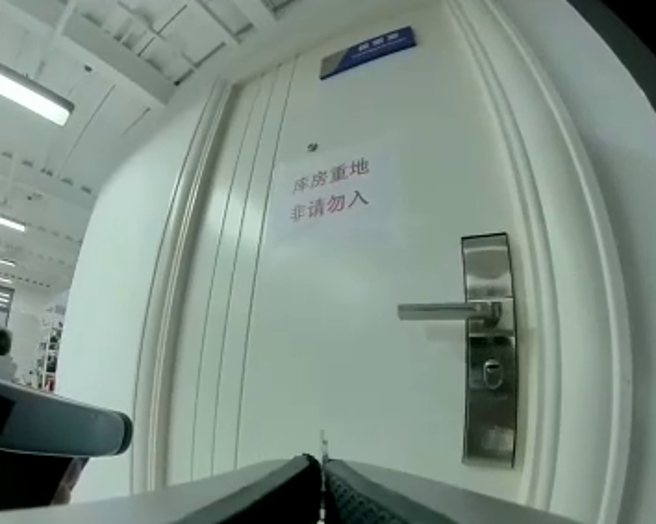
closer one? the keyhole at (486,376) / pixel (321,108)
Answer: keyhole at (486,376)
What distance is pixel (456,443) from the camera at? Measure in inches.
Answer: 11.9
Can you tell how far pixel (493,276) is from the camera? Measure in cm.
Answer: 36.6
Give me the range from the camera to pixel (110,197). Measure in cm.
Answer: 157.2
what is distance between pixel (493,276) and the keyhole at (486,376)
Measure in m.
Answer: 0.140
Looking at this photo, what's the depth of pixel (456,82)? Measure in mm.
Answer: 552
